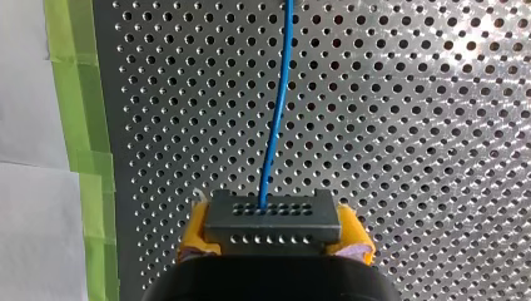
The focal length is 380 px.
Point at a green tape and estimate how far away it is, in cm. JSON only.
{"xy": [69, 13], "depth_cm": 36.8}
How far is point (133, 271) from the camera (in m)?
0.46
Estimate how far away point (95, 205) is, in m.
0.43
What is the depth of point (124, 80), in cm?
38.4
